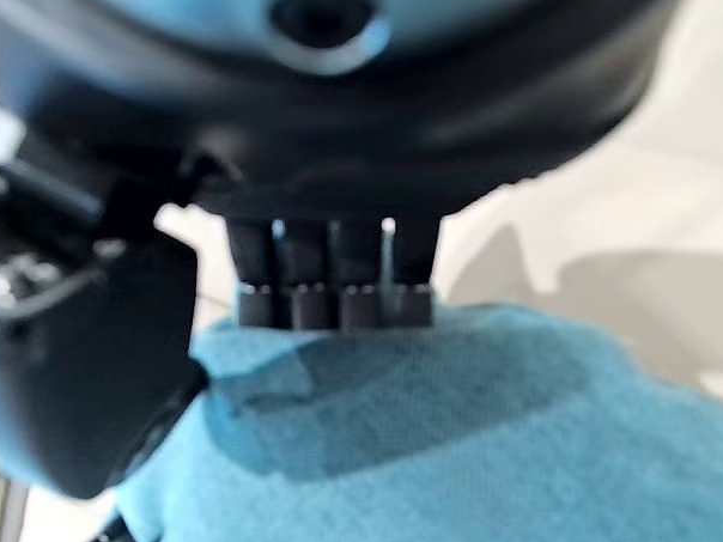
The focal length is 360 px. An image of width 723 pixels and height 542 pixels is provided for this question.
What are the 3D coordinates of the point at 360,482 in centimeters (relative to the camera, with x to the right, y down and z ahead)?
(0.0, 6.1, 10.2)

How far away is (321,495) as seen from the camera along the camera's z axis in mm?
98

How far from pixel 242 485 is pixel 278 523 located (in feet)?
0.046

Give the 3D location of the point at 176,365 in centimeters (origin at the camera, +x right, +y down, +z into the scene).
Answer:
(-4.0, 2.0, 7.6)

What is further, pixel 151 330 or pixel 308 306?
pixel 308 306

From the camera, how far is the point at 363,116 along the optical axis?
53 millimetres

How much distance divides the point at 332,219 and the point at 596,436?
98 mm

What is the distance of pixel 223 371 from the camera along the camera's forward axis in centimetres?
10.4

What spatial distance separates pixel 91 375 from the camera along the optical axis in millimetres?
60

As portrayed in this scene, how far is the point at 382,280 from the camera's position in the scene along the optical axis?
11.5 centimetres

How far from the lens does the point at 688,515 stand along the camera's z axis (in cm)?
8.7

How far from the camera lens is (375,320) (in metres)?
0.115

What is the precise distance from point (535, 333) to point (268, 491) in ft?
0.307

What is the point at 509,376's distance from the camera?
11.2 cm

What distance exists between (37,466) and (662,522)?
138 mm

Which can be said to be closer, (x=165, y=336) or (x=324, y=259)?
(x=165, y=336)

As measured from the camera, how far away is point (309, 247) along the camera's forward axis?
0.364 ft

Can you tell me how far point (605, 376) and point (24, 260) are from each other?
14.5 cm

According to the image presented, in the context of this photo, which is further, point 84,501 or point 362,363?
point 362,363

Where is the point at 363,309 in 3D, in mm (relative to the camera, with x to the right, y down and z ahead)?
(1, 12, 115)

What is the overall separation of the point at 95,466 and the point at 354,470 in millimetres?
65
